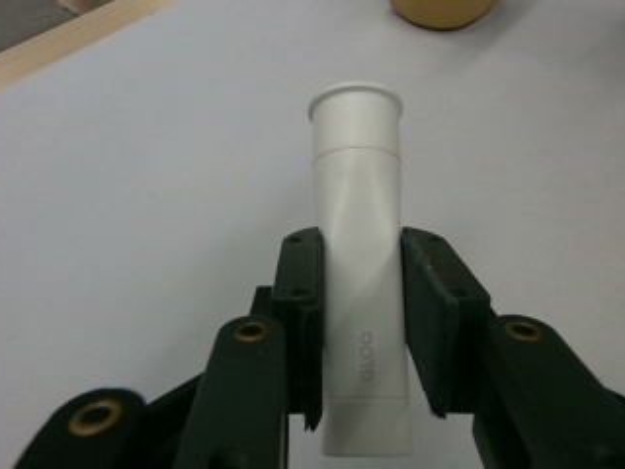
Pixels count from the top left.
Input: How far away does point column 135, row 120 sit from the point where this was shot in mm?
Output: 250
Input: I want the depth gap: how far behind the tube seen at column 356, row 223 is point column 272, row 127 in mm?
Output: 150
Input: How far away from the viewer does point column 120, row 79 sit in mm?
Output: 277
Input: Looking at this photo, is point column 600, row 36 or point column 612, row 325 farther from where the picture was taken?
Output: point column 600, row 36
